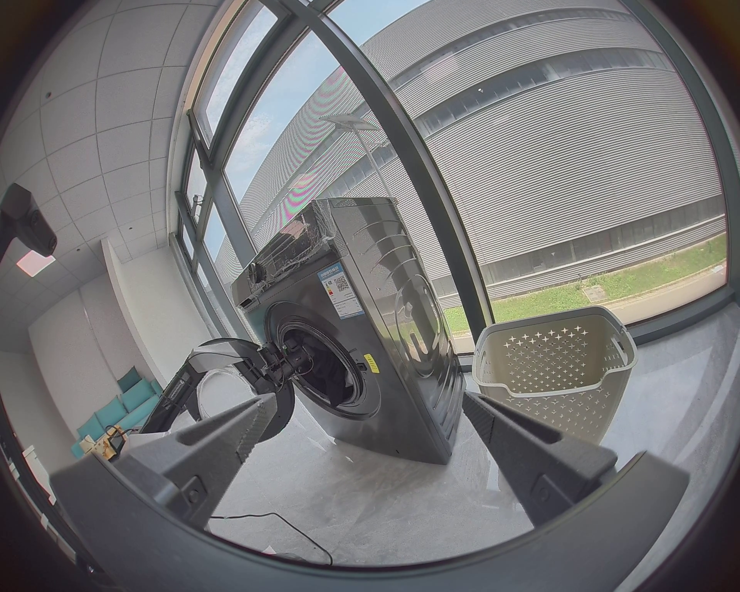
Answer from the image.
| camera-to-spot at x=487, y=281 distance | 72.1 cm |
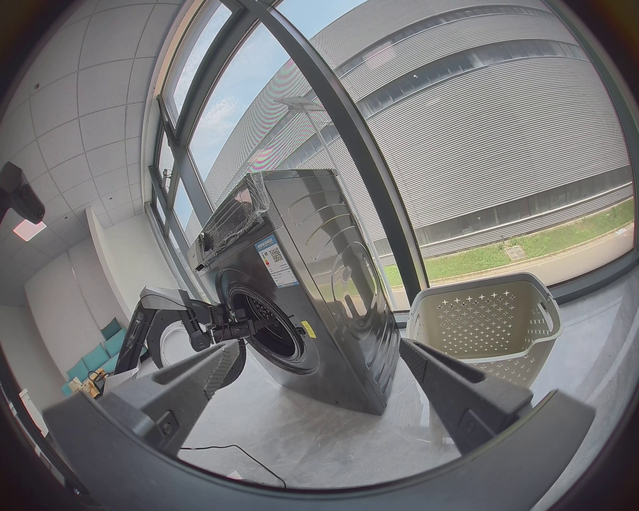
| camera-to-spot at x=466, y=230 distance | 54.8 cm |
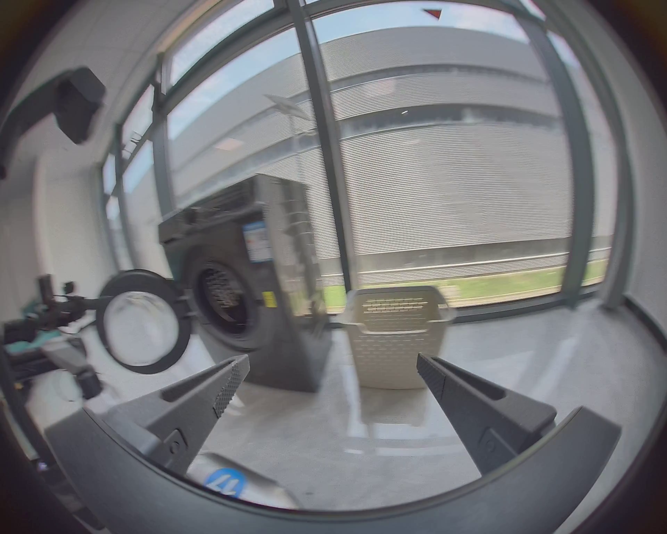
| camera-to-spot at x=268, y=316 distance | 56.2 cm |
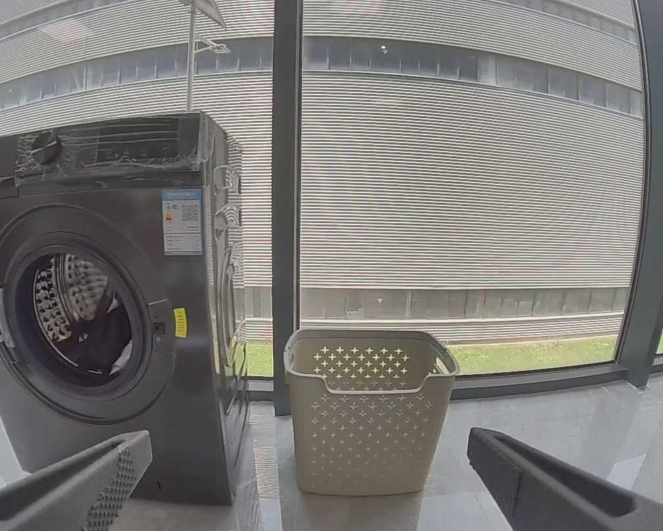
| camera-to-spot at x=122, y=375 distance | 58.4 cm |
